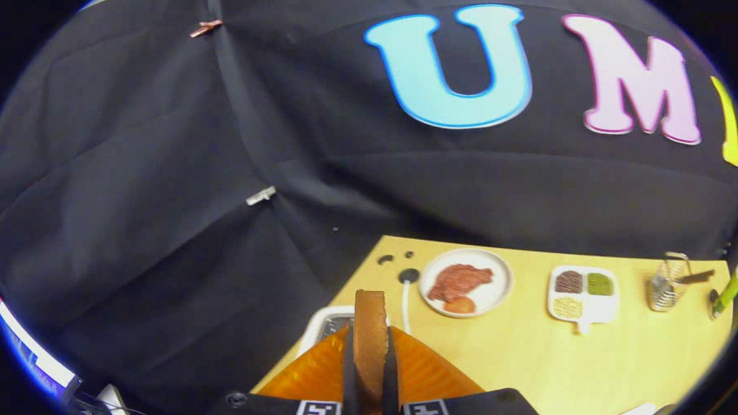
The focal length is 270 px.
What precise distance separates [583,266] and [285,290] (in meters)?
0.922

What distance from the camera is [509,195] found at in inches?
22.16

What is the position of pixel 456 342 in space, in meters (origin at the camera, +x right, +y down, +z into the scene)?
(0.162, 0.284, 0.421)

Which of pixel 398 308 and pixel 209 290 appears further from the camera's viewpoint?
pixel 209 290

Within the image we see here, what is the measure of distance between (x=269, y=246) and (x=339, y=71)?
657 mm

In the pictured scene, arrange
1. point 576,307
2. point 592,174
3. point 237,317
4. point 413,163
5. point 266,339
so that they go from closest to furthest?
point 576,307, point 592,174, point 413,163, point 237,317, point 266,339

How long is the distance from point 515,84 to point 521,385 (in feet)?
2.027

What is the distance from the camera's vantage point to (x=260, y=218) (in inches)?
33.17

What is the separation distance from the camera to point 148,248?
0.540 meters

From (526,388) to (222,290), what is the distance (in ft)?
2.745

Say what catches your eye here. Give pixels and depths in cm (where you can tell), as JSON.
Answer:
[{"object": "orange toaster", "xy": [432, 375]}, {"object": "small divided tray", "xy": [583, 293], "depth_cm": 38.7}, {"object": "yellow table", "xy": [563, 380], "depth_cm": 26.2}, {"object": "wire basket", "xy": [666, 285]}]

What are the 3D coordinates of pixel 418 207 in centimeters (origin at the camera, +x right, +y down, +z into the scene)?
(13.6, -0.1, 72.9)

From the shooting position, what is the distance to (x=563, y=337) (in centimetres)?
34.1

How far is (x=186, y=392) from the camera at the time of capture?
514mm

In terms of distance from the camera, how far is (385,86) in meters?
0.554

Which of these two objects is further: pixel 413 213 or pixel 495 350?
pixel 413 213

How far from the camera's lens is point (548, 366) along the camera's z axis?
30.1 centimetres

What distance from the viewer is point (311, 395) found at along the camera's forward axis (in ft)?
0.236
